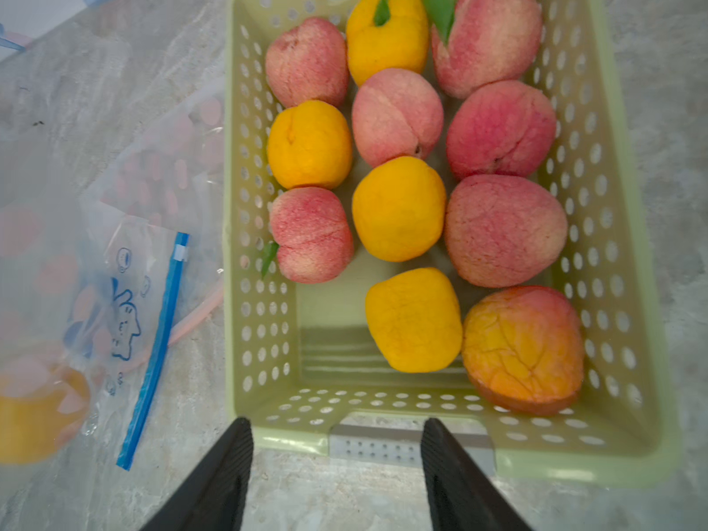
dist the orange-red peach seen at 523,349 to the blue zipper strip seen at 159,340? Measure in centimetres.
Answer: about 31.7 cm
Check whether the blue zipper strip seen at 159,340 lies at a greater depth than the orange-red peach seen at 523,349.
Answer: yes
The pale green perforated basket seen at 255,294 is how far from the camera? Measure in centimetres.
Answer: about 20.8 cm
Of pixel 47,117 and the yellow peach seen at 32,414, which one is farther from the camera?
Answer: pixel 47,117
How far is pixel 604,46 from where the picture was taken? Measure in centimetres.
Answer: about 15.1 cm
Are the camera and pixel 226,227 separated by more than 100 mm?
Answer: yes
